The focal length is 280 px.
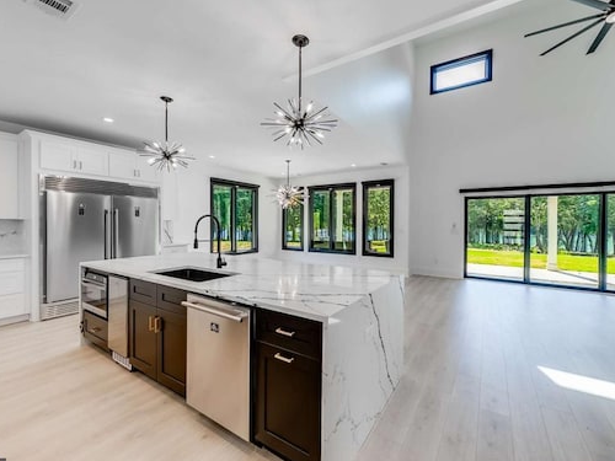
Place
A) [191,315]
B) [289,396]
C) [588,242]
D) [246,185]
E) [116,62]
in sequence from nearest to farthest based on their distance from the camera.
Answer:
[289,396] → [191,315] → [116,62] → [588,242] → [246,185]

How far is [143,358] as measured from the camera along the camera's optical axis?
2422 millimetres

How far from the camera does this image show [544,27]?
222 inches

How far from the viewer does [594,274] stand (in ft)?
17.3

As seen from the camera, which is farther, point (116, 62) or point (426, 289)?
point (426, 289)

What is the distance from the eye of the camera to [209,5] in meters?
1.82

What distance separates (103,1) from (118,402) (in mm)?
2711

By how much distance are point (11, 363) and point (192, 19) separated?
338 cm

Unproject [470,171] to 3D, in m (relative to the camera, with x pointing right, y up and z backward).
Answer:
(3.87, 1.39, -6.37)

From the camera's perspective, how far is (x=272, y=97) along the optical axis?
3056 millimetres

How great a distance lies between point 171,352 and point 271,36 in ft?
8.20

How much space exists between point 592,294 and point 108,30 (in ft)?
25.6

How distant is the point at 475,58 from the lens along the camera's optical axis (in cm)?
641

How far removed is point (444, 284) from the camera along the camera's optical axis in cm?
595

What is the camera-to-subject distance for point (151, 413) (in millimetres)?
2057

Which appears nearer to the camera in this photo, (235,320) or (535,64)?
(235,320)

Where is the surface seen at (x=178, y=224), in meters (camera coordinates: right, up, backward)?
(-2.65, 0.14, -6.02)

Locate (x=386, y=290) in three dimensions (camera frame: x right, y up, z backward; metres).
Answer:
(0.60, -0.44, -2.07)

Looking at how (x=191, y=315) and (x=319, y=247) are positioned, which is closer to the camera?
(x=191, y=315)

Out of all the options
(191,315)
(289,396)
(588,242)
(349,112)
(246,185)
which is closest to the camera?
(289,396)

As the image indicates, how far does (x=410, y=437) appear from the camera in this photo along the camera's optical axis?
1785 mm

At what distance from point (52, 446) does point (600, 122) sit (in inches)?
337

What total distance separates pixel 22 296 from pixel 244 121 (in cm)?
359
